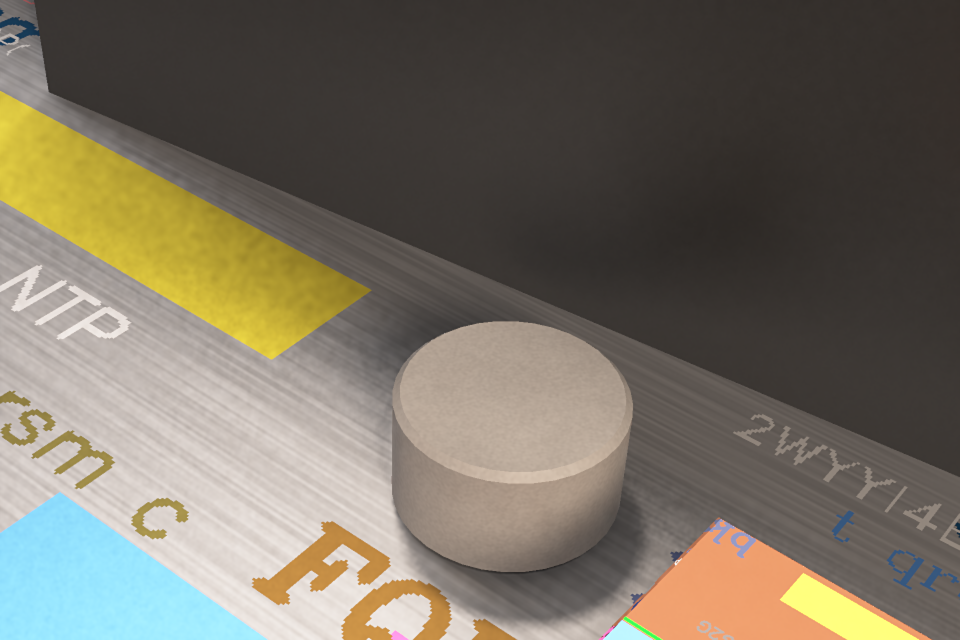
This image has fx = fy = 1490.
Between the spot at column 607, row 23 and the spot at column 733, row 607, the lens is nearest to the spot at column 733, row 607.
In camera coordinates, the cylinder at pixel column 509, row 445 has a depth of 0.250 metres.
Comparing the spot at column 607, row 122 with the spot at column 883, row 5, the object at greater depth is the spot at column 607, row 122.
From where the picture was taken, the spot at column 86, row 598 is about 0.252 metres away.
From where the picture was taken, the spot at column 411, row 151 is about 0.320 metres away.
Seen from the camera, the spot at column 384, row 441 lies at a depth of 0.285 metres.
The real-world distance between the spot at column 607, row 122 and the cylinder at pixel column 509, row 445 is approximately 0.072 metres.
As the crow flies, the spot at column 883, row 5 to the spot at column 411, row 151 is 0.112 metres.
